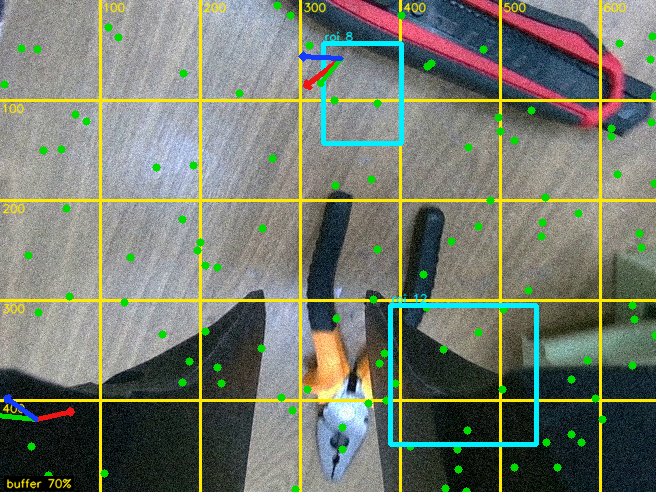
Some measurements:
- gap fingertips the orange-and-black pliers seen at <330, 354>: 4.0 cm
